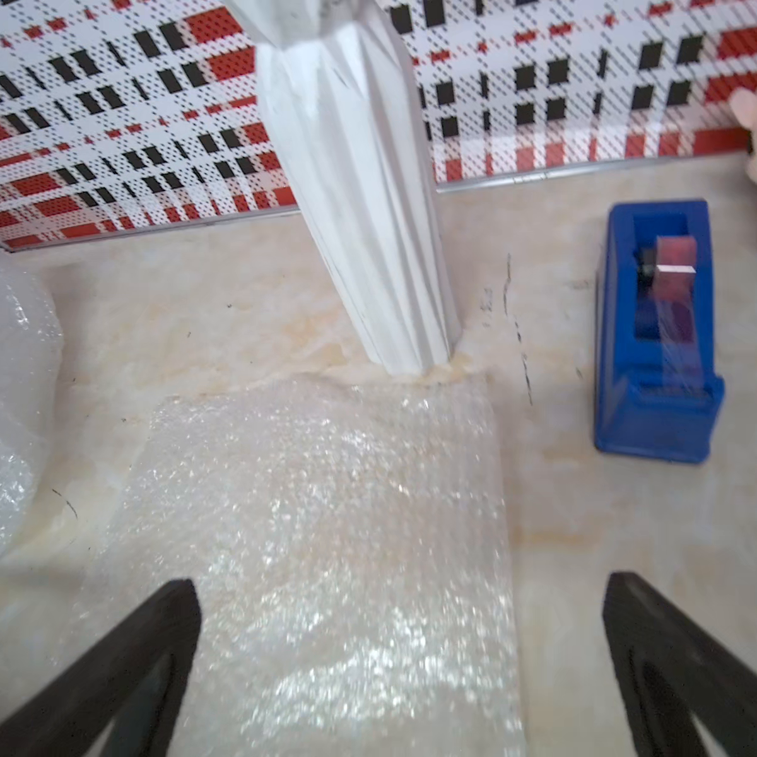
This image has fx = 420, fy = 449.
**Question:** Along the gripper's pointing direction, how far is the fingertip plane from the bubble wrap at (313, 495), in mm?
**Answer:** Looks like 177 mm.

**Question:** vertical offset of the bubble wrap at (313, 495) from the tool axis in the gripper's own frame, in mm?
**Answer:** You'd move 126 mm down.

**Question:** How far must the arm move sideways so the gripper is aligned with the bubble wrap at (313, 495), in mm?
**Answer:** It's 62 mm left.

